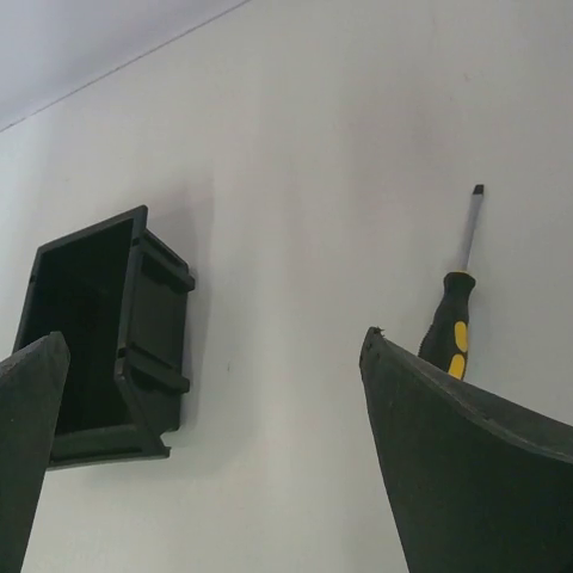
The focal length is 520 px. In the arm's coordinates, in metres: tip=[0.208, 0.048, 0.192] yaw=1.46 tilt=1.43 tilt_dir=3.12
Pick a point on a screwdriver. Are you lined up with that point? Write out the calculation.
Screwdriver: pixel (451, 316)
Going straight down, the gripper lands at: (389, 456)
Offset right in the image ≈ 0.049 m
Offset up in the image ≈ 0.071 m
Image right, in the arm's axes = (cos(yaw), sin(yaw)) = (cos(1.46), sin(1.46)) = (0.111, 0.994)
Image up, in the arm's axes = (-sin(yaw), cos(yaw)) = (-0.994, 0.111)
Move = offset right × image right + offset up × image up = 0.049 × (0.111, 0.994) + 0.071 × (-0.994, 0.111) = (-0.065, 0.057) m
New position = tip + move = (0.208, 0.048) + (-0.065, 0.057) = (0.143, 0.105) m
Distance to move = √((-0.065)² + 0.057²) = 0.086 m
Lined up (within 0.02 m)? 0.086 ≥ 0.02, so no
